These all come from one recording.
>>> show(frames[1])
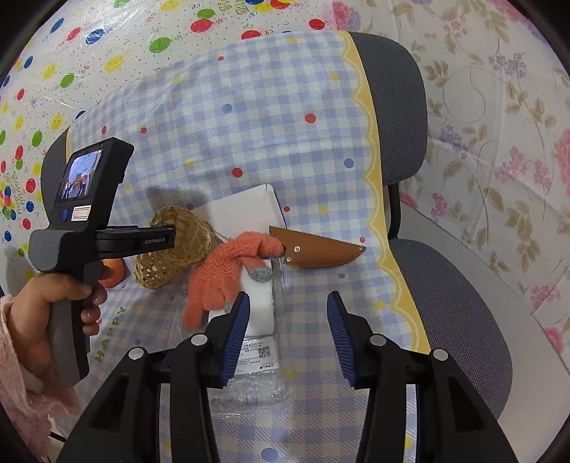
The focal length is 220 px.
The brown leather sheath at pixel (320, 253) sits 314 millimetres from the camera.
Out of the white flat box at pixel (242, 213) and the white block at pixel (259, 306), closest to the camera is the white block.
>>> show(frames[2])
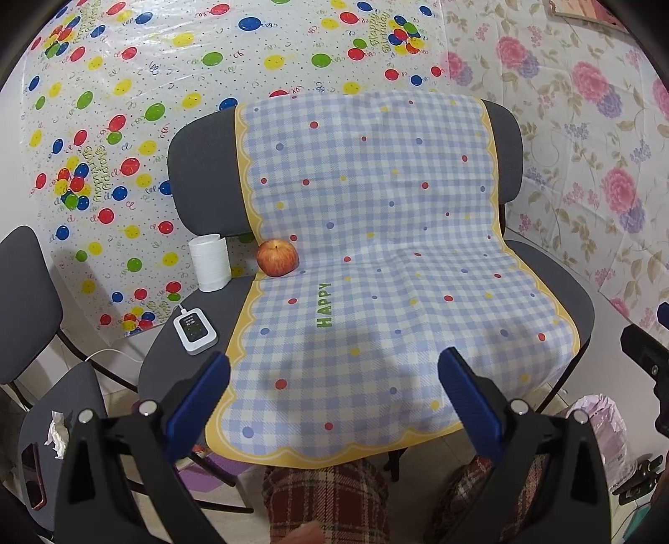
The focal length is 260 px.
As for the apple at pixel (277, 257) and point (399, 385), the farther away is the apple at pixel (277, 257).
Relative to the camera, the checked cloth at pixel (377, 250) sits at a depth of 546 millimetres.
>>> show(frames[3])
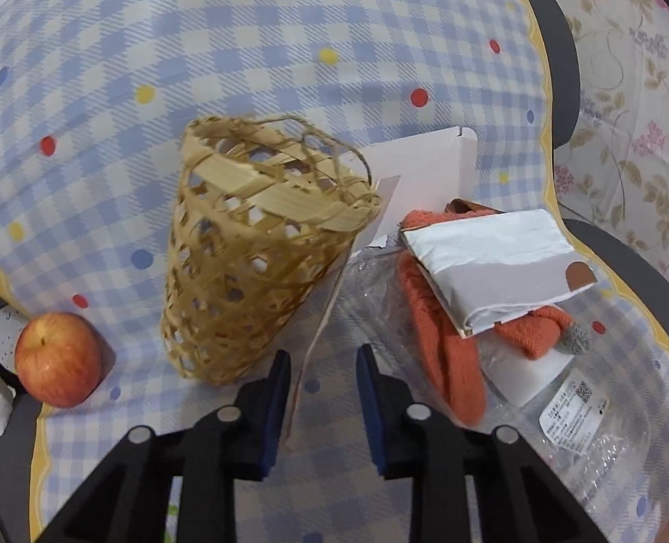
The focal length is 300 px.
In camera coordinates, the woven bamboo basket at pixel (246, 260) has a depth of 97 millimetres.
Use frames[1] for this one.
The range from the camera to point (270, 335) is 230 millimetres.
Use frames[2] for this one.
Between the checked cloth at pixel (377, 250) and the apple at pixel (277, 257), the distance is 210 millimetres.
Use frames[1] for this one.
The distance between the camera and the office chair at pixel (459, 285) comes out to 229 millimetres.
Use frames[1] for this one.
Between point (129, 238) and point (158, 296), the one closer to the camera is point (129, 238).
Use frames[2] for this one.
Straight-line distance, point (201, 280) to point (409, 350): 421 millimetres.
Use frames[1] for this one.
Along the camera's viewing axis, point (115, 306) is 295 millimetres out.
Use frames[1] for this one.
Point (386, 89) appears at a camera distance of 243 millimetres.
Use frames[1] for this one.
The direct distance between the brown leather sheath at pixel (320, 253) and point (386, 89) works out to 272 millimetres.
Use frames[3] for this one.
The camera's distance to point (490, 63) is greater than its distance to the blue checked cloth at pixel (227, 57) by 74 millimetres.
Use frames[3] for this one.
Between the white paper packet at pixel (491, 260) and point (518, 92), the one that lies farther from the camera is point (518, 92).
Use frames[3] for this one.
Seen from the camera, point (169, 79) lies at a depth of 114 millimetres.
